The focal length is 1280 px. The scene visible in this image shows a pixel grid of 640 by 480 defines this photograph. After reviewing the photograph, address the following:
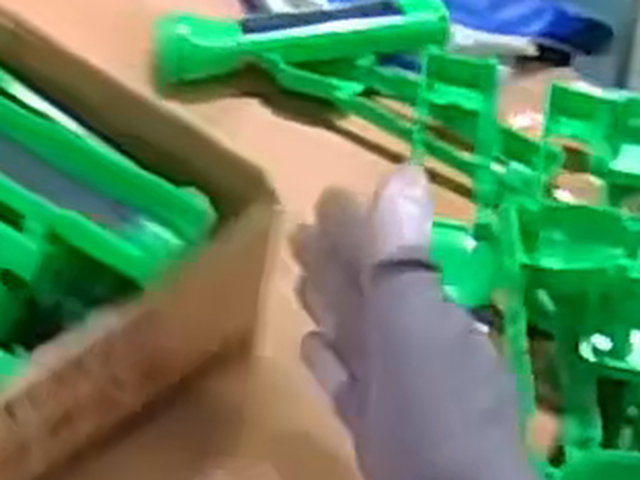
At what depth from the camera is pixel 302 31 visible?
695 millimetres

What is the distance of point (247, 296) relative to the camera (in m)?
0.51

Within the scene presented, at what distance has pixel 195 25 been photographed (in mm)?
693

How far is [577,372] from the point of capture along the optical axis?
0.54 m

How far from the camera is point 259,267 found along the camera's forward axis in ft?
1.67

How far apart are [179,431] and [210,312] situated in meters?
0.06

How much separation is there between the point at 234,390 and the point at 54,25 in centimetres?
30.4

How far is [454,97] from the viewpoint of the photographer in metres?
0.67

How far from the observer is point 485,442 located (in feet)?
1.17

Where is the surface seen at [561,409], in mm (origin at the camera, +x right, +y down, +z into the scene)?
(99, 69, 540)

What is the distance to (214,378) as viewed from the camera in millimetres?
541

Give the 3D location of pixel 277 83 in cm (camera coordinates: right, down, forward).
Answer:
(-2.3, -8.4, 68.0)

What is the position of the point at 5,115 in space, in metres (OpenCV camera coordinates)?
(-0.119, -0.047, 0.475)

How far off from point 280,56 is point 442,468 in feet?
1.19

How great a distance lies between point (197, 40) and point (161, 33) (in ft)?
0.08

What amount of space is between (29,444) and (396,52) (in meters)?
0.34

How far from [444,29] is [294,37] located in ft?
0.27

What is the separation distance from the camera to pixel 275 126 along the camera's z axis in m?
0.69
